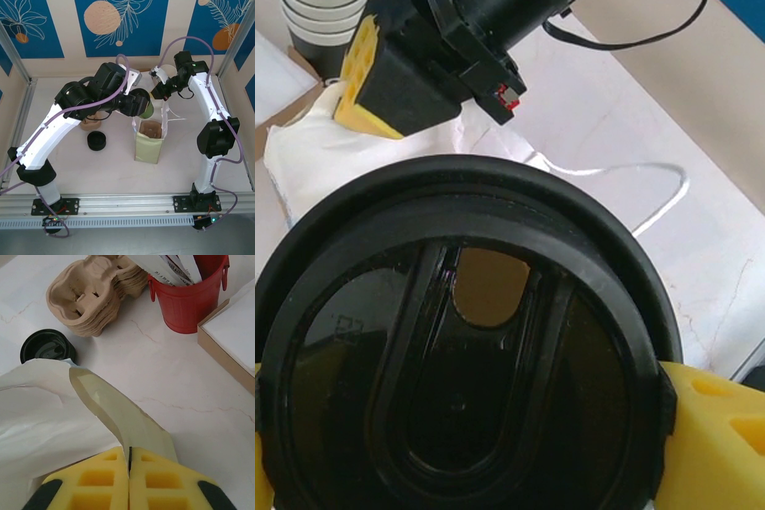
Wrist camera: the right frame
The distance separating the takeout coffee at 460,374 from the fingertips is 7 mm.
